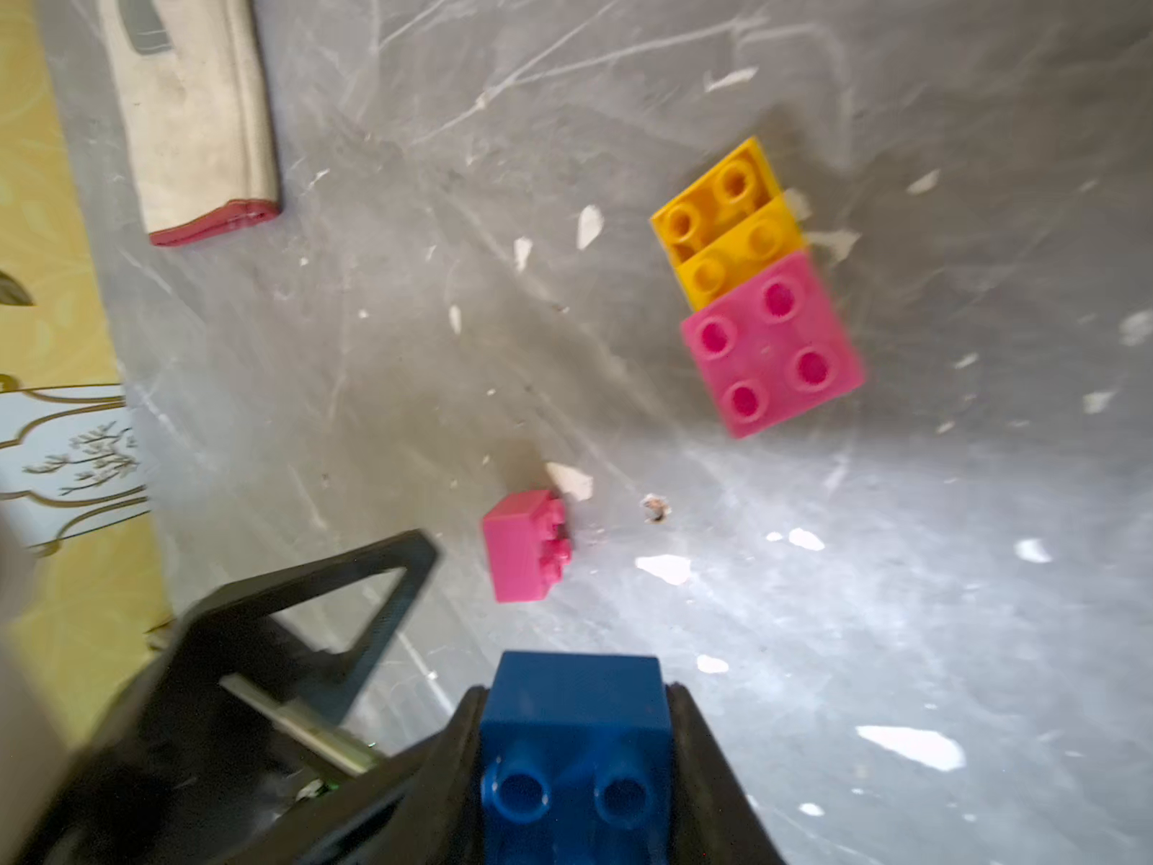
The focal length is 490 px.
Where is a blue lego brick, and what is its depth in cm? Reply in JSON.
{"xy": [573, 725], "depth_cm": 7.5}
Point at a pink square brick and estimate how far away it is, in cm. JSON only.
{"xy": [770, 347], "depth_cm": 11.5}
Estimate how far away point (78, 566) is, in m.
0.47
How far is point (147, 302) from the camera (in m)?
0.35
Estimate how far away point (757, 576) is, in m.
0.17
